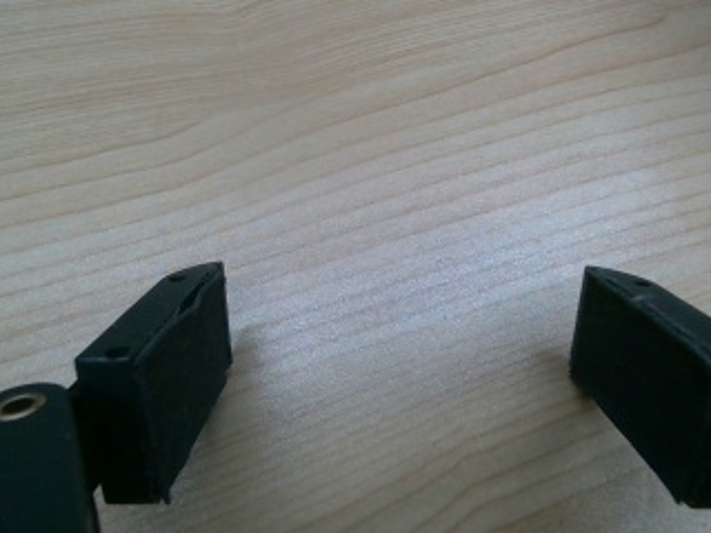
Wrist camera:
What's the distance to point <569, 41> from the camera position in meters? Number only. 0.159
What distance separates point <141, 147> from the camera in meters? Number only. 0.135
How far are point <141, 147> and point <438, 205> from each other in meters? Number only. 0.084
